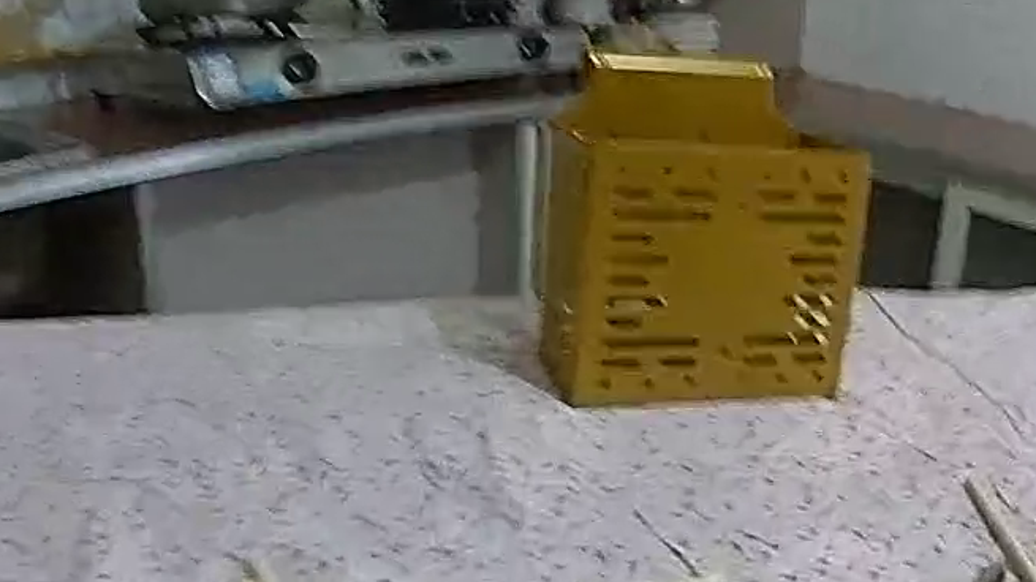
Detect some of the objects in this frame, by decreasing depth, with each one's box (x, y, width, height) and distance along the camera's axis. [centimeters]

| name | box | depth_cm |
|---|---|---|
| gas stove | [89, 24, 499, 85] | 111.6 |
| yellow utensil holder | [541, 54, 329, 352] | 44.2 |

